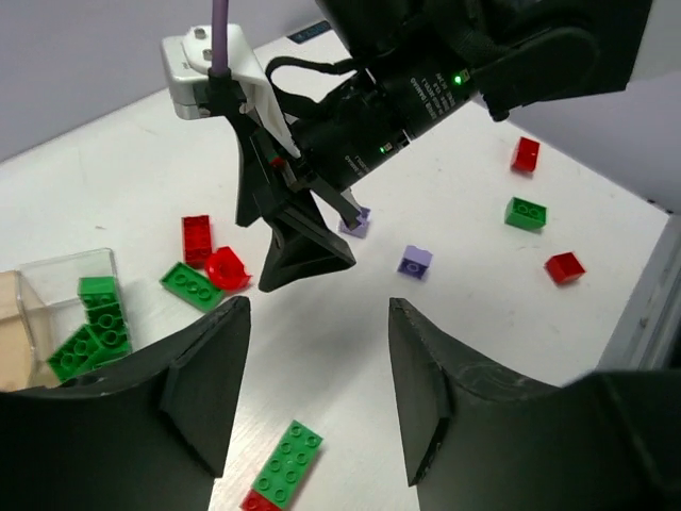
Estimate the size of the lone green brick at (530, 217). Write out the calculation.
Real span ≈ 5.5 cm
Opposite edges: (506, 209), (546, 222)
Apparent span = sqrt((546 - 506)^2 + (222 - 209)^2) = 42 px
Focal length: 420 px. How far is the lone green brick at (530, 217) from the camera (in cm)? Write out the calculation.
Distance = focal length * real span / apparent span = 420 * 5.5 / 42 = 55.0 cm
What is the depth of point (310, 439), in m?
0.362
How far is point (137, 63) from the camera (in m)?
0.583
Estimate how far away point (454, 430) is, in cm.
7.0
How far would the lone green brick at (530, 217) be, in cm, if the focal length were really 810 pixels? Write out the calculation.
Distance = focal length * real span / apparent span = 810 * 5.5 / 42 = 106.1 cm
